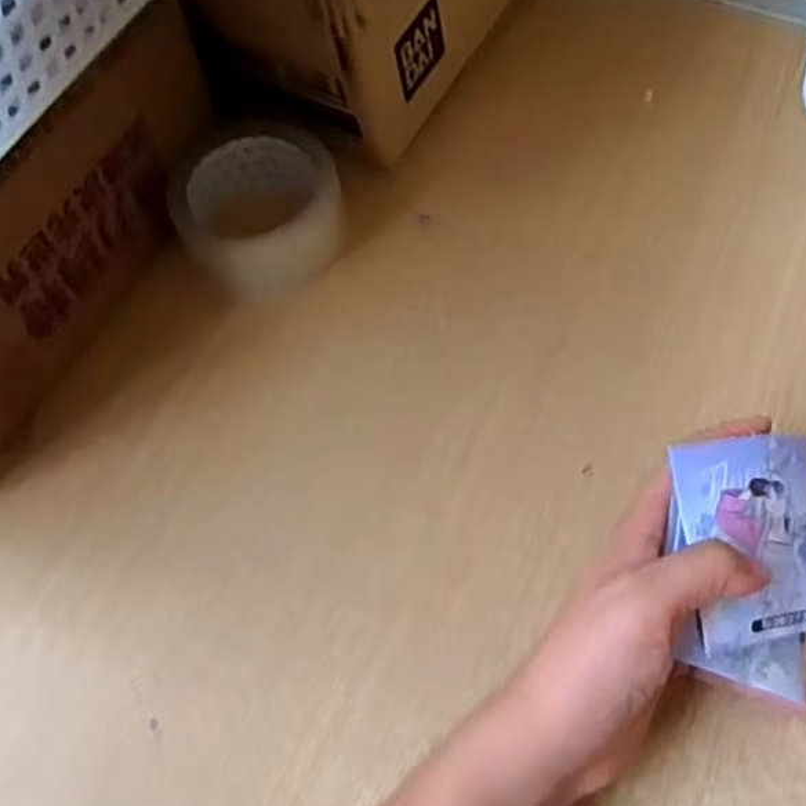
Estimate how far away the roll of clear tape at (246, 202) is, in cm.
55.3
